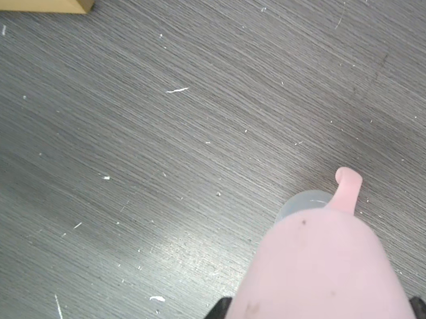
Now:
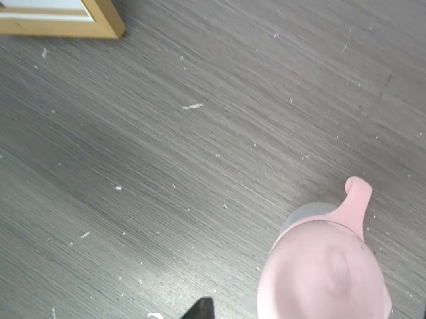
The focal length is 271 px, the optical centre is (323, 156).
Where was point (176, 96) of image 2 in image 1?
[158, 79]
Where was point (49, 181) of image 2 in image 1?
[31, 172]
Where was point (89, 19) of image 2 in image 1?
out of view
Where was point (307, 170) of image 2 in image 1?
[300, 156]
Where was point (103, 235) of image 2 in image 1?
[96, 225]
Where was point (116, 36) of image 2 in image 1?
[84, 10]
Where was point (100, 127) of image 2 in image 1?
[79, 114]
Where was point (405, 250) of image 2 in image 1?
[397, 232]
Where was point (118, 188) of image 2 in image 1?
[107, 178]
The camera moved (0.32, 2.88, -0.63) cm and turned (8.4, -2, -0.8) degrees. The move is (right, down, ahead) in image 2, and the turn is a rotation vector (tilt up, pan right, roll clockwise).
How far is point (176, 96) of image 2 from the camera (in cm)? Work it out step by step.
Same point in image 1: (158, 79)
Lens distortion: small, but non-square pixels can throw off triangulation
Depth ≈ 31.4 cm
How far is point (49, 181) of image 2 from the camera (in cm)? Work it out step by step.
Same point in image 1: (31, 172)
Lens distortion: small
Without the rotation = (31, 172) rotated by (-8.4, 2, 0.8) degrees = (45, 207)
Shift in y = 207 - 181 = 26 px
Pixels from centre = 207 - 156 = 51 px
Depth = (focal length × move down - pixels from centre × move ahead) / shift = (271 × 2.88 - 51 × (-0.63)) / 26 = (780.48 - (-32.13)) / 26 = 812.61 / 26 = 31.3 cm
